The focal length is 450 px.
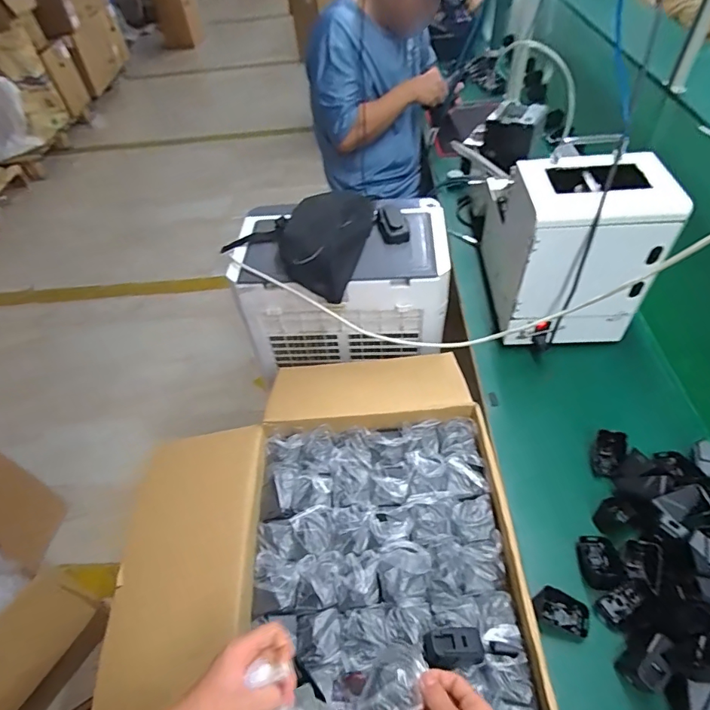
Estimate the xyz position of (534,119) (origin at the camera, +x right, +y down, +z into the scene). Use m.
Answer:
(0.485, -0.618, 1.318)

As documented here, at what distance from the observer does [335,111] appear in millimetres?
1534

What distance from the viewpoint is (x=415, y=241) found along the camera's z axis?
98.6cm

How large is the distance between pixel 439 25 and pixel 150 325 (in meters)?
1.74

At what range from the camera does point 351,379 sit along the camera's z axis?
0.95 meters

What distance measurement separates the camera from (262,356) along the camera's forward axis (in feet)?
3.55

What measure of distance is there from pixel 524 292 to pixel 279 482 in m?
0.55

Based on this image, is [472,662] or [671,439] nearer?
[472,662]

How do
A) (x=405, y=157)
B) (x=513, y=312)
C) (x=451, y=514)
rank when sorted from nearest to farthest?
(x=451, y=514)
(x=513, y=312)
(x=405, y=157)

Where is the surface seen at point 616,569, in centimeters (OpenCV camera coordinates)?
(36.1, 29.7, 58.4)

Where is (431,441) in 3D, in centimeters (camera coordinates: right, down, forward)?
(13.3, 15.3, 75.9)

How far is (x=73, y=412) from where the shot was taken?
176.4 cm

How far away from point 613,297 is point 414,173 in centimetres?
109.0

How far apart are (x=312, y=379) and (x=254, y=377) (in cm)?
109.9

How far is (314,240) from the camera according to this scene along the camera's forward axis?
0.90m

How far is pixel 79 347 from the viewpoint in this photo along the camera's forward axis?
1964 mm

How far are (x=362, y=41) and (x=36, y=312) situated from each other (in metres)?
1.68

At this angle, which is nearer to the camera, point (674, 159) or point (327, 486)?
point (327, 486)

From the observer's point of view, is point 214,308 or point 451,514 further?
point 214,308

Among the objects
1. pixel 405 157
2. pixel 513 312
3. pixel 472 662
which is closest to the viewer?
pixel 472 662

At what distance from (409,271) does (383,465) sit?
402 millimetres

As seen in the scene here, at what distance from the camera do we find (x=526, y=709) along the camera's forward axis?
18.69 inches

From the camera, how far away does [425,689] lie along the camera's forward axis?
0.41 m
